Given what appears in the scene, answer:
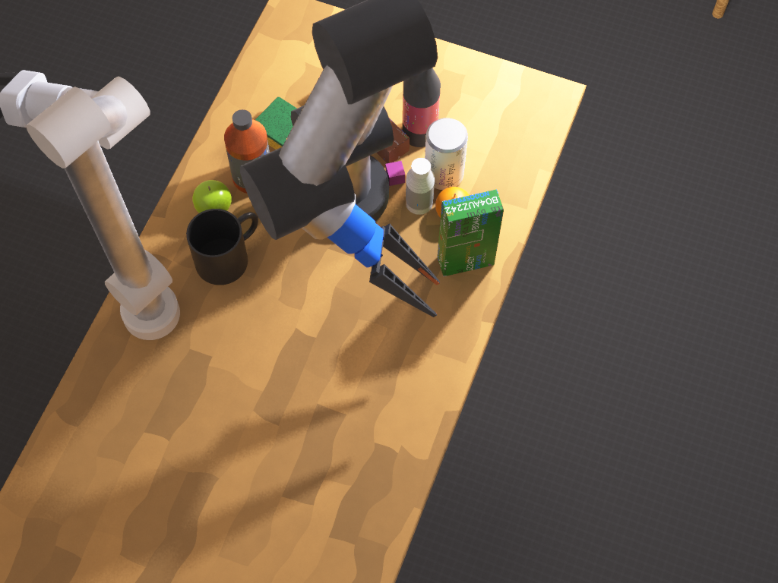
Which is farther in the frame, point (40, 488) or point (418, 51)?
point (40, 488)

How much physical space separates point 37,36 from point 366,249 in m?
1.730

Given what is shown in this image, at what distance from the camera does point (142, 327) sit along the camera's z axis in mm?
1895

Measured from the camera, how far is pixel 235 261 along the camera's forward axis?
6.305 ft

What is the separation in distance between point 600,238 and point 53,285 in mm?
1251

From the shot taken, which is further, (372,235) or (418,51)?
(372,235)

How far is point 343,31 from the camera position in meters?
1.471

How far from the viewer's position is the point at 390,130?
1.835 meters

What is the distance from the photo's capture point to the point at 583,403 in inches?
105.00

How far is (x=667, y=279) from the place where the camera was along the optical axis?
110.21 inches

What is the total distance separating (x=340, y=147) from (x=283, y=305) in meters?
0.438

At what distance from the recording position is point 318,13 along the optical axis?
7.235 ft

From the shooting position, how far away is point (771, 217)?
2.872 metres

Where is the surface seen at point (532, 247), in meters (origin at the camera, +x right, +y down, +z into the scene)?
(0.329, -0.102, 2.835)

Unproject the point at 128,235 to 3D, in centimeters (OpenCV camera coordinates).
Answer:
(-35.7, -7.7, 169.2)

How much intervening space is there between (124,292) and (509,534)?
43.20 inches

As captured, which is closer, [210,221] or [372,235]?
[372,235]
